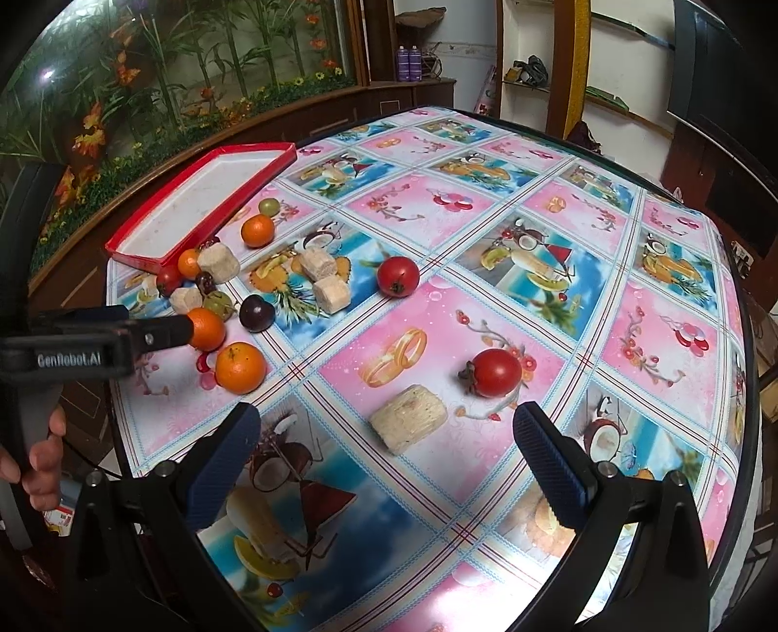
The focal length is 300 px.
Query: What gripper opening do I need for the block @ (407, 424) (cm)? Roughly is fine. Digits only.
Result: 4
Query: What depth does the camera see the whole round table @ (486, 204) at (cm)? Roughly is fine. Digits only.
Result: 30
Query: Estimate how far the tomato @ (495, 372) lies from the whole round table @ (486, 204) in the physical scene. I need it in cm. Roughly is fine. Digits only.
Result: 22
